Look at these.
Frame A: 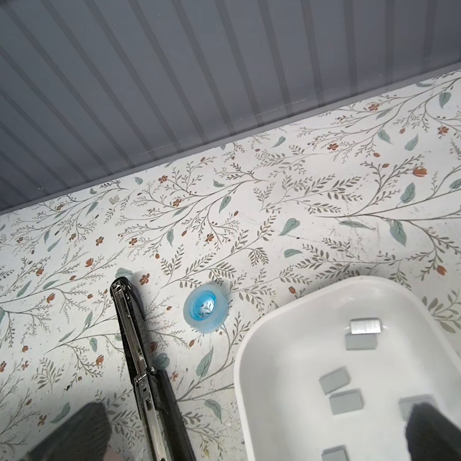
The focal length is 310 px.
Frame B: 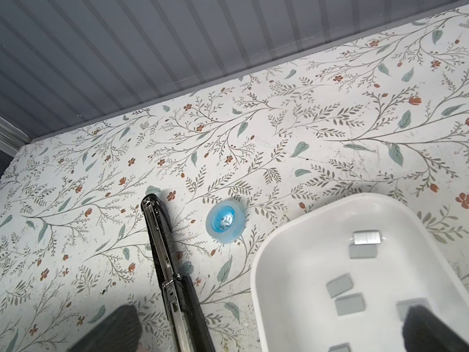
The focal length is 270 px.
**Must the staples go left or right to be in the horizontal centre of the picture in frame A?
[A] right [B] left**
[B]

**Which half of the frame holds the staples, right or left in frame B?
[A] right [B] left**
[A]

